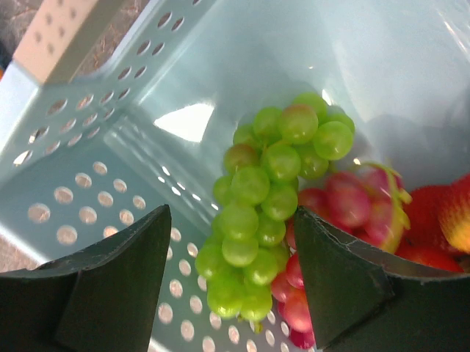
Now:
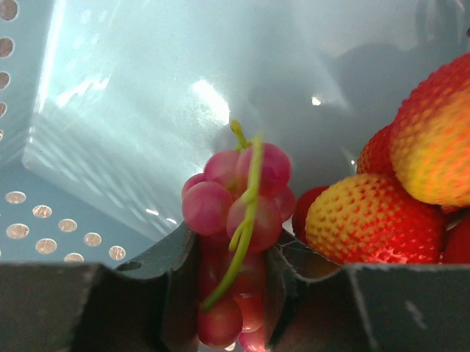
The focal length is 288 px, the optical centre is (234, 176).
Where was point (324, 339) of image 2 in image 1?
on the gripper
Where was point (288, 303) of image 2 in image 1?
on the gripper
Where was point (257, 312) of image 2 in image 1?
moved
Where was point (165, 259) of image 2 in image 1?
on the gripper
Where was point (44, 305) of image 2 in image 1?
on the gripper
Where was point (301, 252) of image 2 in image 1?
on the gripper
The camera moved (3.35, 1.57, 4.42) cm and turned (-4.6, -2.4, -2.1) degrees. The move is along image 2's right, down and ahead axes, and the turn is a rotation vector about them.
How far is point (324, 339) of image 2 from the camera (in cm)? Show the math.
Match in image 1: it moves with the camera, so can't triangulate
Depth ≈ 4.7 cm
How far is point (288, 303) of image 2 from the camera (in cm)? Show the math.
Match in image 1: it moves with the camera, so can't triangulate
Depth ≈ 6.1 cm
